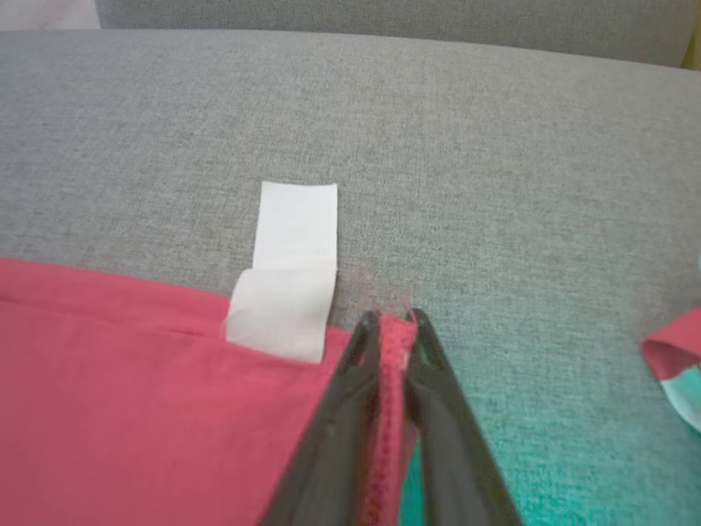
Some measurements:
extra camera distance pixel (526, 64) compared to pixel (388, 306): 7.3cm.
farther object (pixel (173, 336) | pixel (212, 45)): Pixel (212, 45).
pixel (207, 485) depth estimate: 7.9cm.
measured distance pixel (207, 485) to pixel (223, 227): 7.5cm.
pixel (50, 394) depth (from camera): 9.3cm.
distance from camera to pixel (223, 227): 12.2cm.
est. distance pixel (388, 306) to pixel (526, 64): 15.5cm.
